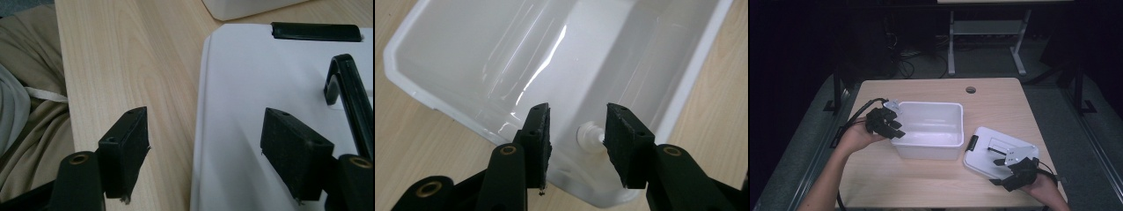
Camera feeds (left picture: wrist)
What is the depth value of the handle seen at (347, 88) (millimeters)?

81 mm, roughly.

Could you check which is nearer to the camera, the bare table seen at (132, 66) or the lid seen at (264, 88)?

The nearer one is the lid.

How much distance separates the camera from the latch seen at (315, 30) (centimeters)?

15.5 cm or so.

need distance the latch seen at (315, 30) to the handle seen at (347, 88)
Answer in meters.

Roughly 0.099 m in a straight line.

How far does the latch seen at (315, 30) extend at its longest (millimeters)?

I make the latch seen at (315, 30) about 69 mm.

